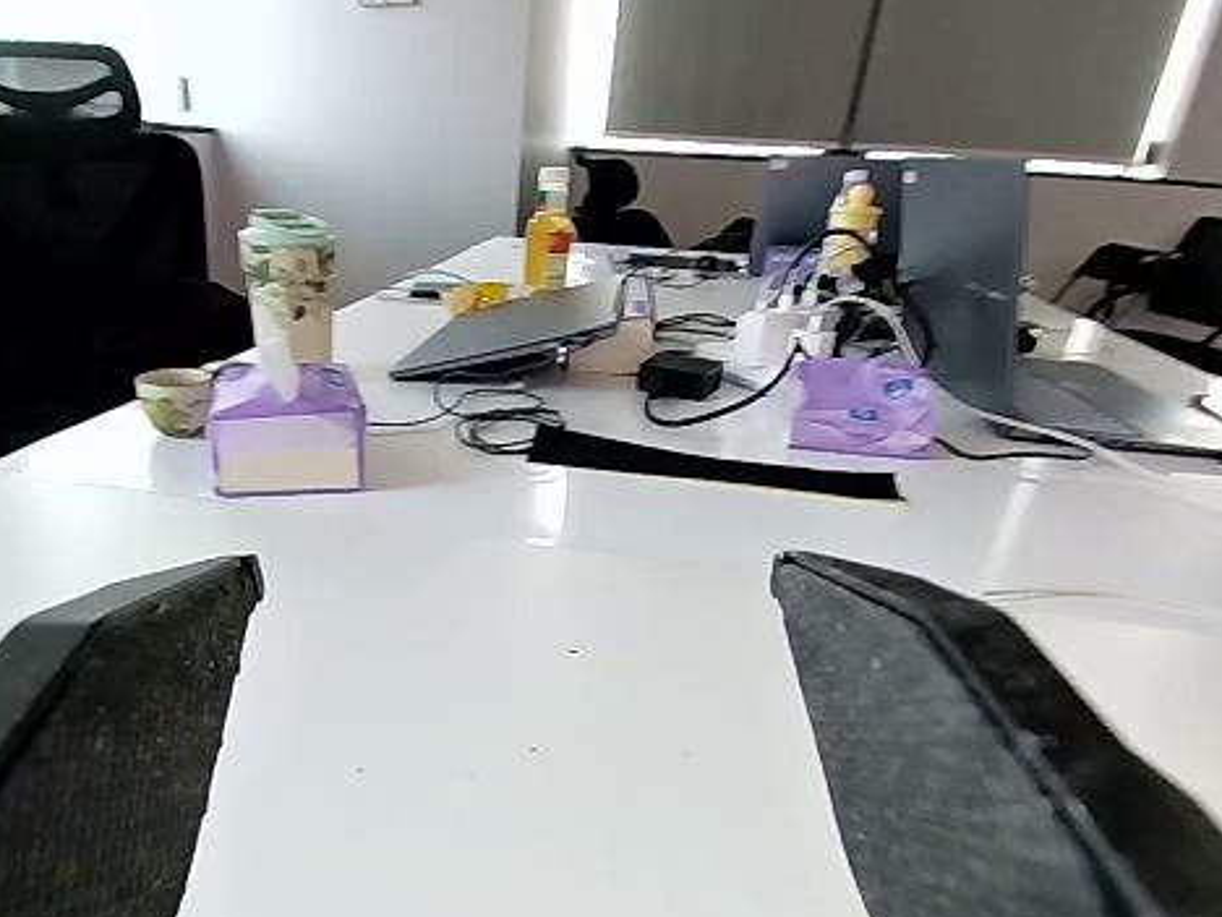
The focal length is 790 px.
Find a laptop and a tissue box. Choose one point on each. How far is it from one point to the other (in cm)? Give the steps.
Laptop: pixel (507, 340), depth ≈ 78.4 cm
Tissue box: pixel (304, 445), depth ≈ 52.5 cm
Difference in the image plane ≈ 19.0 cm
Depth difference = 78.4 - 52.5 = 25.9 cm
Straight-line distance = √(difference in the image plane² + depth difference²) = √(19.0² + 25.9²) = 32.1 cm
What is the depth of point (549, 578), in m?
0.452
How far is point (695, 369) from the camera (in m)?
0.799
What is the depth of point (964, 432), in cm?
73.2
